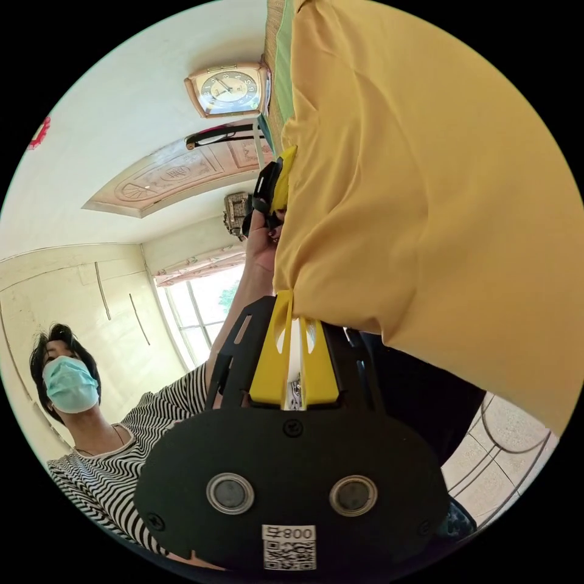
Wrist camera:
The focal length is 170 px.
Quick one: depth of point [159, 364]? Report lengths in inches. about 95.4 in
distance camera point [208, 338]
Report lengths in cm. about 325.9 cm
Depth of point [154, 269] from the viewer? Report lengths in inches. about 99.5 in
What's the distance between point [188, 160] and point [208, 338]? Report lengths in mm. about 3155 mm
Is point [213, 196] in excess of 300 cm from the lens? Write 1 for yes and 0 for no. 0
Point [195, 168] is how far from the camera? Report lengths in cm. about 116.9 cm
